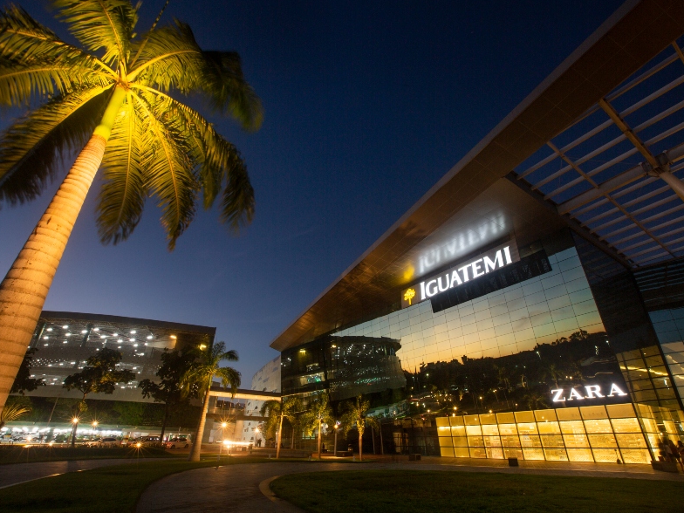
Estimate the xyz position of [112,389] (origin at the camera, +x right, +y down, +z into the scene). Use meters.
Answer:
(-33.72, 19.66, 51.92)

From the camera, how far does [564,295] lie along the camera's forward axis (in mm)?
25155

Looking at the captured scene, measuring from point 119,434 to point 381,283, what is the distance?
72.6 m

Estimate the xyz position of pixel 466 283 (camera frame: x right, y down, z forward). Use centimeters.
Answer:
(1185, 262, 3190)

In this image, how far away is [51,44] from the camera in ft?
24.2

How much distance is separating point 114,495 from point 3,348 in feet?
26.2

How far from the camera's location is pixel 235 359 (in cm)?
3193

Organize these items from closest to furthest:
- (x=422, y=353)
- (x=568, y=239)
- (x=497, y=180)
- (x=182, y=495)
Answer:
(x=182, y=495) < (x=497, y=180) < (x=568, y=239) < (x=422, y=353)

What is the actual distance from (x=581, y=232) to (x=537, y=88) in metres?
14.4

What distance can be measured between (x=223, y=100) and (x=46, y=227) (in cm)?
503

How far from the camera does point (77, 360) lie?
73.1m

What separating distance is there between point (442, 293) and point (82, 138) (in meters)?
30.9

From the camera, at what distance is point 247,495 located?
10.9m

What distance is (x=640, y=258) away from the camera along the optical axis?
29989 millimetres

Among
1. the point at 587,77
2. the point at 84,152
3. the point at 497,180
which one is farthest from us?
the point at 497,180

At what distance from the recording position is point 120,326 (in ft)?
244

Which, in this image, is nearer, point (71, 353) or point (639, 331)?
point (639, 331)

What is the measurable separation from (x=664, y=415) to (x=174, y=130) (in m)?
34.0

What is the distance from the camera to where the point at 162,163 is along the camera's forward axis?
9.81m

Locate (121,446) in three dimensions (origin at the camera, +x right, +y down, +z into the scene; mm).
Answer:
(-25789, 22375, 41381)

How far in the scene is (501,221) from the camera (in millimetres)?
26016

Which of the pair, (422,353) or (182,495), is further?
(422,353)

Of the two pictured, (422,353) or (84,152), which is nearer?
(84,152)
